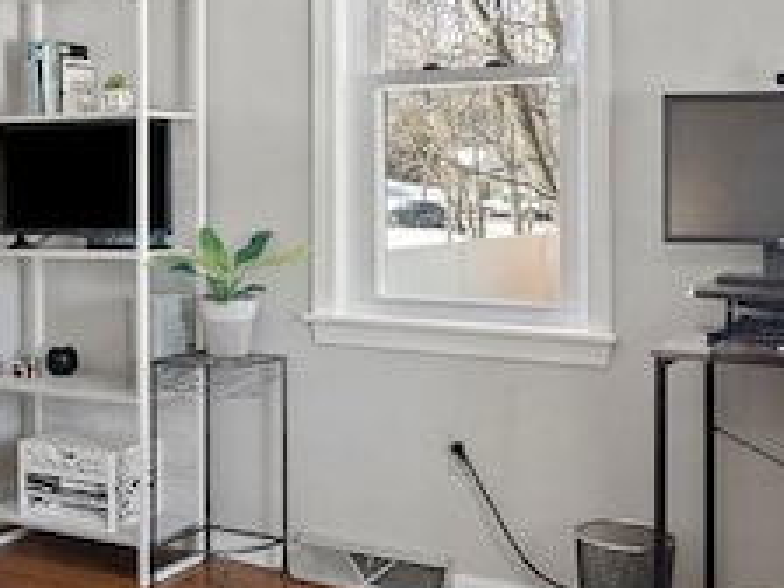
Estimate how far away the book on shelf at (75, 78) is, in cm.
396.3
